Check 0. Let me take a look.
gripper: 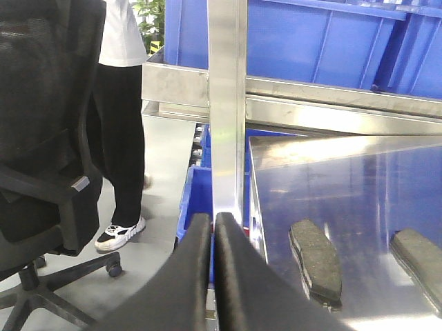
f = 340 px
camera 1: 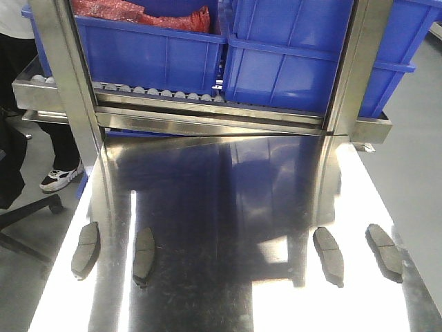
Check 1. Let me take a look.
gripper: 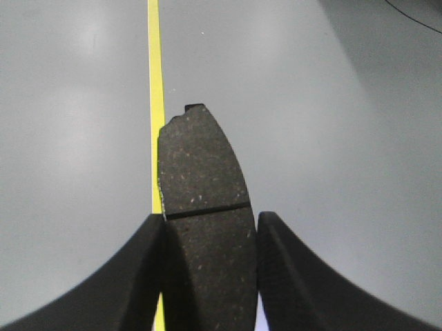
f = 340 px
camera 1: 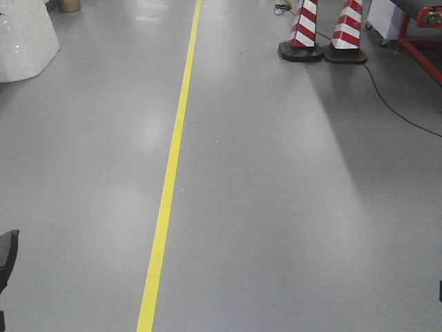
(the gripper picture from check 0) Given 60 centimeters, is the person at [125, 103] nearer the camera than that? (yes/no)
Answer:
no
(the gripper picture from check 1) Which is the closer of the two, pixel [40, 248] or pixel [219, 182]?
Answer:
pixel [219, 182]
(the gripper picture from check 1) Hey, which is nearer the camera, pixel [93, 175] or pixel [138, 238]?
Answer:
pixel [138, 238]
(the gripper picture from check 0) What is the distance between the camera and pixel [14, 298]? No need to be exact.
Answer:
Approximately 108 centimeters.
